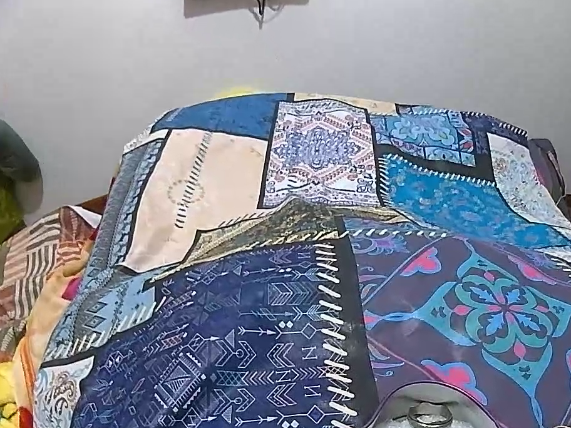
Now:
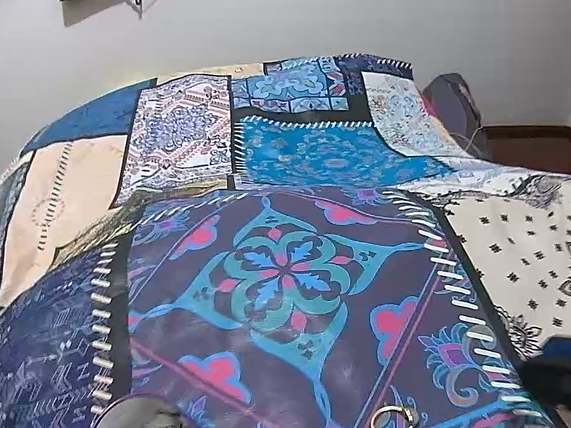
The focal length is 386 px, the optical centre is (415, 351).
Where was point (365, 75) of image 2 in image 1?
[490, 136]
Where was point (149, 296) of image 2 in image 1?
[384, 302]
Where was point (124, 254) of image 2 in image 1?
[346, 258]
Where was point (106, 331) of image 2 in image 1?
[337, 322]
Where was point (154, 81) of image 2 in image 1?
[292, 96]
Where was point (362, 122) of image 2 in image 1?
[487, 181]
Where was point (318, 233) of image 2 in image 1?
[520, 283]
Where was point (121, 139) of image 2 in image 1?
[262, 144]
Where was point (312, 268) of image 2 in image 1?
[525, 311]
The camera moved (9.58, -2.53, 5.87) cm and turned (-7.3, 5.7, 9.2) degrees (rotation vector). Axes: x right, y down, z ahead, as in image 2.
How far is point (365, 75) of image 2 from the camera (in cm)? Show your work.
Match in image 1: (490, 136)
Lens distortion: too large to triangulate
Depth ≈ 55.2 cm
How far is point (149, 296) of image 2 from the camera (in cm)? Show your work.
Match in image 1: (384, 302)
Lens distortion: too large to triangulate
Depth ≈ 17.3 cm
